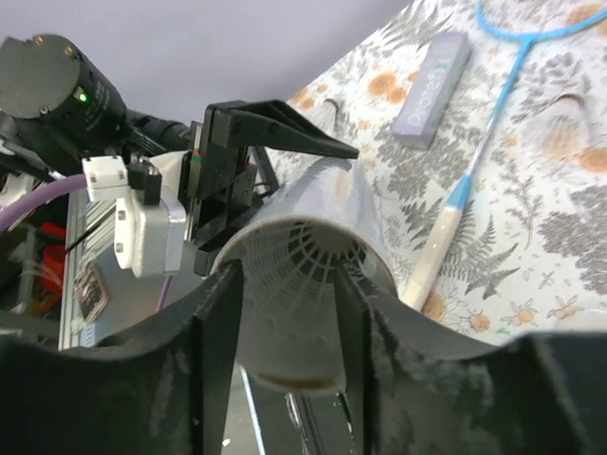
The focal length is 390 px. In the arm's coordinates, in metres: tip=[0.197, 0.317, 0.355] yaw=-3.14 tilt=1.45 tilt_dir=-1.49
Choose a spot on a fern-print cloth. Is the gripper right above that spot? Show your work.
Fern-print cloth: pixel (525, 265)
Going straight down, the gripper lands at: (472, 387)
Offset right in the picture ≈ 0.080 m
Offset up in the picture ≈ 0.113 m
Picture right, in the arm's axes = (cos(yaw), sin(yaw)) = (cos(-3.14), sin(-3.14)) = (-1.000, -0.002)
Picture up, in the arm's axes = (-sin(yaw), cos(yaw)) = (0.002, -1.000)
Move = offset right · picture right + offset up · picture up = 0.080 · (-1.000, -0.002) + 0.113 · (0.002, -1.000) = (-0.080, -0.113) m
Target = tip + move = (0.197, 0.317) + (-0.080, -0.113) = (0.117, 0.204) m
Distance to move = √((-0.080)² + (-0.113)²) = 0.138 m
Lined up (within 0.02 m)? 0.138 ≥ 0.02, so no
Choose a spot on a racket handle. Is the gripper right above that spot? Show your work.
Racket handle: pixel (441, 237)
Going straight down, the gripper lands at: (472, 387)
Offset right in the picture ≈ 0.007 m (measured parallel to the ground, though from here the point appears left of the landing spot)
Offset up in the picture ≈ 0.158 m
Picture right, in the arm's axes = (cos(yaw), sin(yaw)) = (cos(-3.14), sin(-3.14)) = (-1.000, -0.002)
Picture up, in the arm's axes = (-sin(yaw), cos(yaw)) = (0.002, -1.000)
Move = offset right · picture right + offset up · picture up = 0.007 · (-1.000, -0.002) + 0.158 · (0.002, -1.000) = (-0.007, -0.158) m
Target = tip + move = (0.197, 0.317) + (-0.007, -0.158) = (0.190, 0.159) m
Distance to move = √((-0.007)² + (-0.158)²) = 0.158 m
Lined up (within 0.02 m)? 0.158 ≥ 0.02, so no
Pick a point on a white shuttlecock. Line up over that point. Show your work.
White shuttlecock: pixel (557, 133)
Going straight down, the gripper lands at: (472, 387)
Offset right in the picture ≈ 0.153 m
Offset up in the picture ≈ 0.249 m
Picture right, in the arm's axes = (cos(yaw), sin(yaw)) = (cos(-3.14), sin(-3.14)) = (-1.000, -0.002)
Picture up, in the arm's axes = (-sin(yaw), cos(yaw)) = (0.002, -1.000)
Move = offset right · picture right + offset up · picture up = 0.153 · (-1.000, -0.002) + 0.249 · (0.002, -1.000) = (-0.153, -0.249) m
Target = tip + move = (0.197, 0.317) + (-0.153, -0.249) = (0.044, 0.068) m
Distance to move = √((-0.153)² + (-0.249)²) = 0.292 m
Lined up before the move (within 0.02 m)? 0.292 ≥ 0.02, so no
